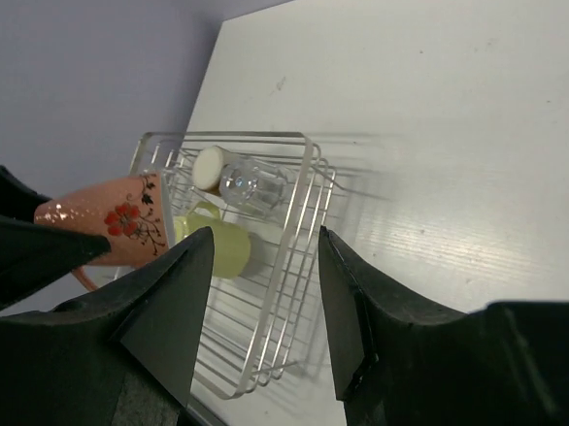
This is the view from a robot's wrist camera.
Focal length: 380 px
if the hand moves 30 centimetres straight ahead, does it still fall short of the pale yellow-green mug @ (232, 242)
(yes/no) No
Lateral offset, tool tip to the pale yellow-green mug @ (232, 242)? 6.0 centimetres to the left
